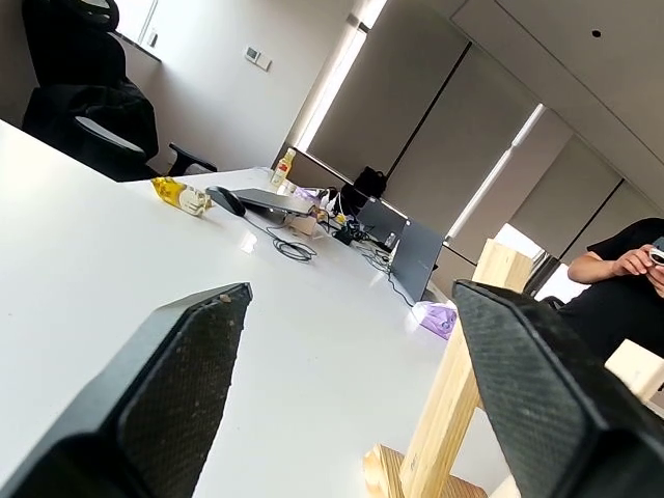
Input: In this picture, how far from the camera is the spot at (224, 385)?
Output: approx. 0.082 m
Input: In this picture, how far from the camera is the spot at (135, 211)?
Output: approx. 0.477 m
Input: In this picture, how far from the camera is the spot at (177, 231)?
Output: approx. 0.500 m
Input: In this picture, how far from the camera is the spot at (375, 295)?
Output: approx. 0.854 m
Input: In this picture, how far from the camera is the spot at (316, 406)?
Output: approx. 0.327 m
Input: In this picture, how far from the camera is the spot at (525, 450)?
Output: approx. 0.063 m
